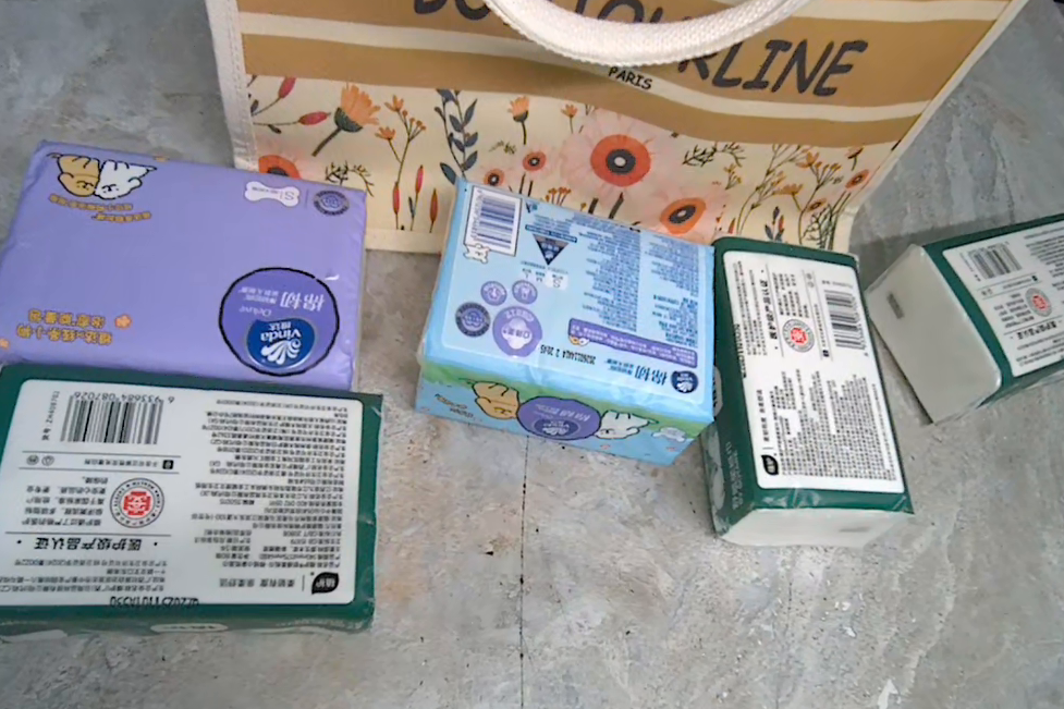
In pixel coordinates with the origin at the top-left and y increasing downward, which has the larger y value: the light blue pack located at <569, 322> or the green pack located at <170, 504>?
The green pack

If your eyes travel up the frame, which of the green pack located at <170, 504> or the light blue pack located at <569, 322> is the final one they meet?
The light blue pack

If the green pack located at <170, 504> must end up exactly halfway across the photo, which way does it travel, right or left?
Right

Where should a robot be, right or left of the purple pack located at <184, 268>, to pull it away from the side edge of the picture it's nearest?
Right

Panning a tight window horizontally from the light blue pack located at <569, 322> toward the purple pack located at <184, 268>: is that a pan to the left or right?
Left

If this photo were turned upside down, would the green pack located at <170, 504> show up to the right or left of the light blue pack located at <569, 322>?
Right

